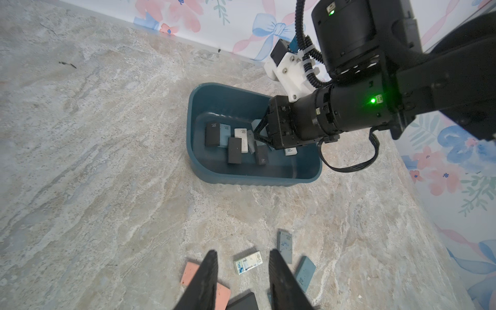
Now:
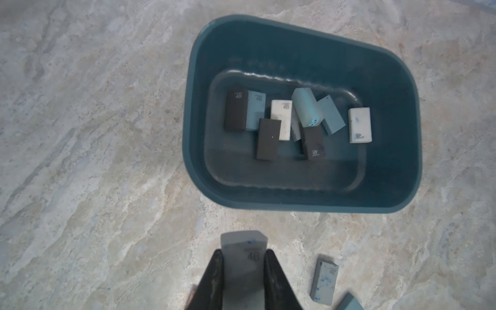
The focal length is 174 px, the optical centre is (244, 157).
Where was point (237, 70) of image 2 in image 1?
[211, 112]
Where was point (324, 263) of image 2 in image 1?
[282, 232]
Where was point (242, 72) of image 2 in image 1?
[215, 114]
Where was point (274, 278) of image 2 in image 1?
on the gripper
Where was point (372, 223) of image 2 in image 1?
[309, 206]
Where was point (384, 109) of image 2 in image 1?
hidden
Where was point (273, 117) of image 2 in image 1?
[236, 137]
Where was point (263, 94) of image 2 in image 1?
[229, 126]
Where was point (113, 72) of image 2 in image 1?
[128, 111]
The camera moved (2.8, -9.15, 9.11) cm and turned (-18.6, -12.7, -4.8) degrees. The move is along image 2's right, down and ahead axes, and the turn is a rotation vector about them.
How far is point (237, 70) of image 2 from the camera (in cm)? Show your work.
Same point in image 1: (211, 112)
Lens distortion: small, but non-square pixels can throw off triangulation
Depth: about 21.2 cm
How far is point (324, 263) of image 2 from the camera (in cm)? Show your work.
Same point in image 1: (282, 232)
Lens distortion: small, but non-square pixels can throw off triangulation
Depth: about 21.3 cm
